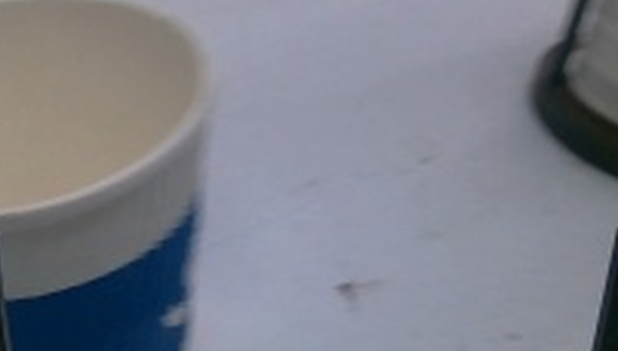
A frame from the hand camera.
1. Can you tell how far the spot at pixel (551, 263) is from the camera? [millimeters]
230
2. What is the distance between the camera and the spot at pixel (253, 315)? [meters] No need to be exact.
0.20
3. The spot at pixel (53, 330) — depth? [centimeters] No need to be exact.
13
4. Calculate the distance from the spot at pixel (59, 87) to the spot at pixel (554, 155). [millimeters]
194
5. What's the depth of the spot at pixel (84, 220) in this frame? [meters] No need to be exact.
0.12
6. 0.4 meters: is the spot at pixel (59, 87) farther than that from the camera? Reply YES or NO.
NO
